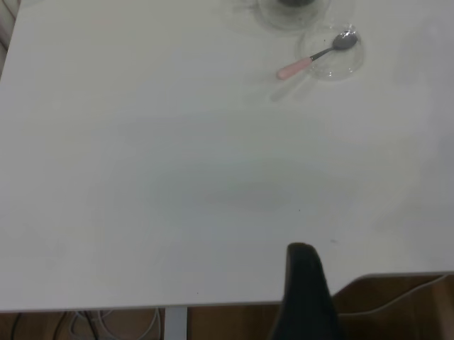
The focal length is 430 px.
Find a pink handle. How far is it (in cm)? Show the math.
Location: (291, 70)
Edges: (277, 77), (311, 60)
Size in the image = √((311 - 277)² + (77 - 60)²) = 38 px
Physical size ≈ 5.2 cm
Distance from the camera = focal length · physical size / size in the image = 430 · 5.2 / 38 = 58.8 cm
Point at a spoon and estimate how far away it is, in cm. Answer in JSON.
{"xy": [345, 40], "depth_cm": 58.6}
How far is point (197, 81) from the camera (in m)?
0.566
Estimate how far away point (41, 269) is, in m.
0.466
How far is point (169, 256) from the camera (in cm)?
46.8
